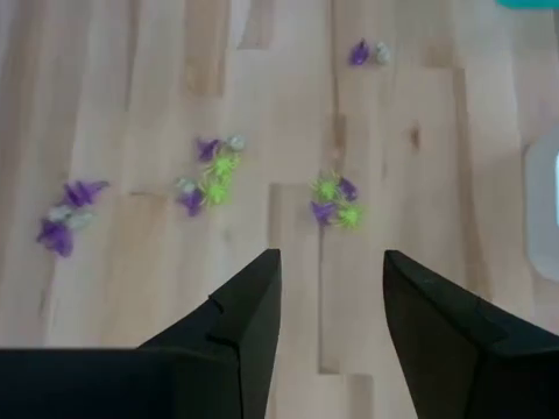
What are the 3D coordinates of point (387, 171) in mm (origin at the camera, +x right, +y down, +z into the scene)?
(93, -33, 320)

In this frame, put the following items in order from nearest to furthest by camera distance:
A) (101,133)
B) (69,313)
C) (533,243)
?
1. (533,243)
2. (69,313)
3. (101,133)

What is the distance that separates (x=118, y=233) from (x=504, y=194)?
13.00 inches

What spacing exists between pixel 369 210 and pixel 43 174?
287mm

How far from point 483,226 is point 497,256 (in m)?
0.027

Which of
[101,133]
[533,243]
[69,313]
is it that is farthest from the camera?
[101,133]

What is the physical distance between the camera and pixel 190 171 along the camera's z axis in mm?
334

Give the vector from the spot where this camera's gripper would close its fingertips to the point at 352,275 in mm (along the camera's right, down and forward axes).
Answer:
(42, 36, 198)

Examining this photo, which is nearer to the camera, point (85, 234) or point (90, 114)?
point (85, 234)

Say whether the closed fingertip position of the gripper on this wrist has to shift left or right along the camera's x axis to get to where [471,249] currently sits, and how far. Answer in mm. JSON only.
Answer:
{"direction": "right", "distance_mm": 141}

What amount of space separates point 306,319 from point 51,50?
13.48 inches

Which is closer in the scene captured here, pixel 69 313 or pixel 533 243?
pixel 533 243

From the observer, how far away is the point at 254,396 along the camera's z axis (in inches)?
2.82

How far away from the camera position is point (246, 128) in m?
0.337

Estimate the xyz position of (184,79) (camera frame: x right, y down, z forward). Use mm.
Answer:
(-86, -119, 351)

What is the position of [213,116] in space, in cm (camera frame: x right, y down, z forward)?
(-5.8, -8.3, 34.2)

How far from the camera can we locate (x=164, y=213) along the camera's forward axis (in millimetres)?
329

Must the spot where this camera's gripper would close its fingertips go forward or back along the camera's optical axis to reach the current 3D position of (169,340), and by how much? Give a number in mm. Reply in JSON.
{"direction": "back", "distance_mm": 48}

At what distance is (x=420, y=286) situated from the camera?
0.079 meters

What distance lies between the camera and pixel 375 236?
310mm

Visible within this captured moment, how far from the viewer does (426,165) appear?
1.042ft

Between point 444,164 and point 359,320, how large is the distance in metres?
0.151

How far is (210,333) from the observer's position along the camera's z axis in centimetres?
6.2

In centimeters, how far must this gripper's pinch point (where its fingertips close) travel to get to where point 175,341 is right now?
5.9

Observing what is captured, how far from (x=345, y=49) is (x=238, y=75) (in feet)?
0.334

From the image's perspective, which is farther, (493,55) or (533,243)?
(493,55)

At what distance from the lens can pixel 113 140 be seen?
0.345 metres
